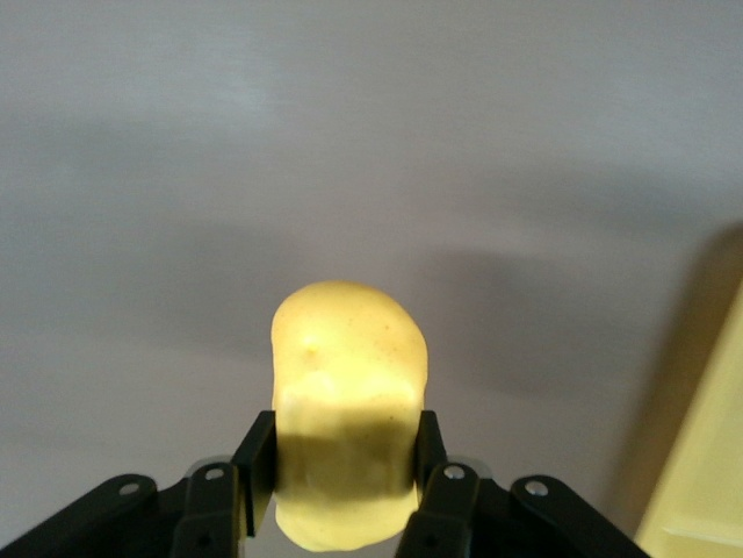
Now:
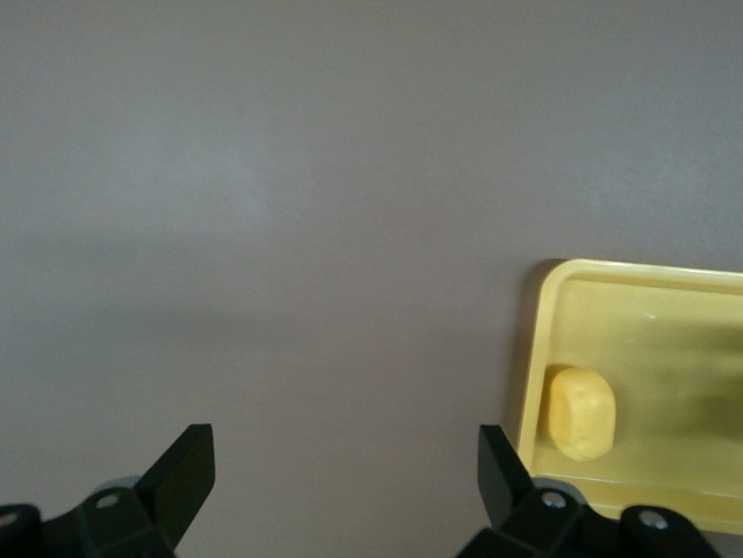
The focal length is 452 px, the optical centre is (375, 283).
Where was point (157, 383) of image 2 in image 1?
[77, 368]
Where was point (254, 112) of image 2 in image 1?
out of view
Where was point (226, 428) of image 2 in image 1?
[186, 436]
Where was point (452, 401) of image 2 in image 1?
[530, 422]
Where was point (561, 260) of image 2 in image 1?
out of view
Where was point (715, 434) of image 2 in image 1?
out of view
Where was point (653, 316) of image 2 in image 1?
out of view
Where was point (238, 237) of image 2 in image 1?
[191, 143]
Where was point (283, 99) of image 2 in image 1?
out of view
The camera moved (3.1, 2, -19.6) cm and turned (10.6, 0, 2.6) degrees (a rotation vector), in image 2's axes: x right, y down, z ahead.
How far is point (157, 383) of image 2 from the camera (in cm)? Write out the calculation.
Match in image 1: (77, 368)
Lens distortion: small
Corrected for the turn = (77, 368) rotated by (-10.6, 0, -2.6) degrees = (66, 473)
Shift in x = 66 − 157 = -91 px
Pixels from centre = 66 − 375 = -309 px
Depth = (focal length × move right − pixels from centre × move ahead) / shift = (452 × 3.1 − (-309) × (-19.6)) / (-91) = (1401.2 − 6056.4) / (-91) = -4655.2 / (-91) = 51.2 cm
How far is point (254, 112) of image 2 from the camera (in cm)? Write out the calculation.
Match in image 1: out of view, so can't triangulate
Depth by eye ≈ 45.8 cm
